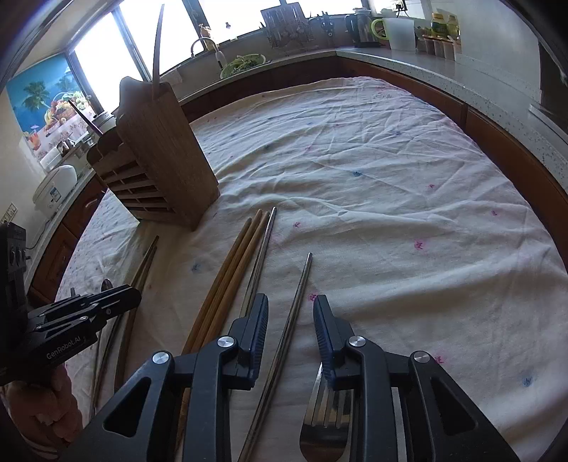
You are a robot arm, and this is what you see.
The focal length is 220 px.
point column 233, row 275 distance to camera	6.4 inches
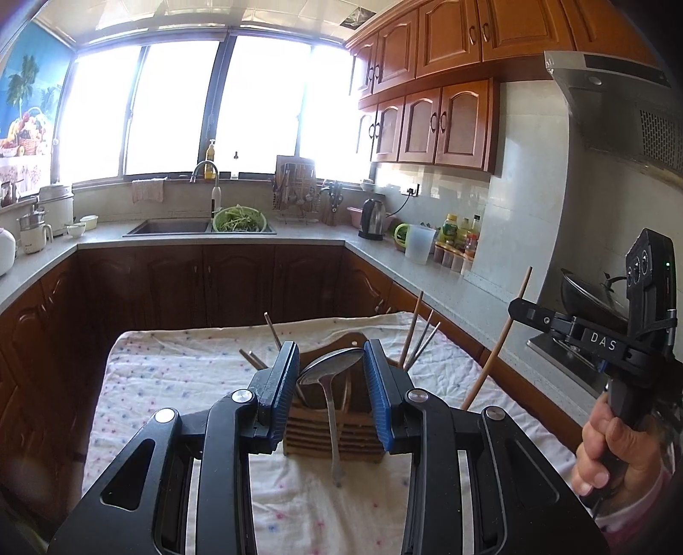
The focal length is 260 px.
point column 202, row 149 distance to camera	59.7 inches
